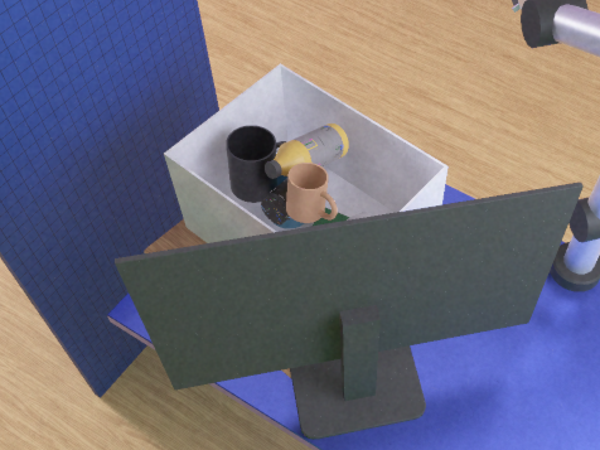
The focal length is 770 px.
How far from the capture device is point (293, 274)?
3.302ft

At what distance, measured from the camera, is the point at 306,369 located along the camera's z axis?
1.346m

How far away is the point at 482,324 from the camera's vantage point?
48.09 inches

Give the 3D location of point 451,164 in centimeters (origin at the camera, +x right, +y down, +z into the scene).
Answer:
(50.4, -20.1, 251.8)

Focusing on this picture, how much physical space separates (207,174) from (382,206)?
1.164 ft

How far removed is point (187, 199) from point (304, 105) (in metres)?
0.299

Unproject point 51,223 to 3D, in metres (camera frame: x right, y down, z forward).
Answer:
(-0.505, -0.001, 1.620)

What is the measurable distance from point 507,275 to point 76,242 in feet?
3.273

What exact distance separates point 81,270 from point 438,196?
0.856 m

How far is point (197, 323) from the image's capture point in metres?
1.065

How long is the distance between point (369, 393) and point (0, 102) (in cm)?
80.5

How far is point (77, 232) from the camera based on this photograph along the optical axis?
1.704 metres

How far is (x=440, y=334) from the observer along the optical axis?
1.224 metres

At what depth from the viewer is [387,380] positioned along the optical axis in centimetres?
132.5

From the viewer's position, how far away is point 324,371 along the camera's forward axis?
1.342m

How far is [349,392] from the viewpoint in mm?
1280

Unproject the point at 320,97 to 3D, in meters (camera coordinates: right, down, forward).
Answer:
(0.041, -0.241, 1.471)
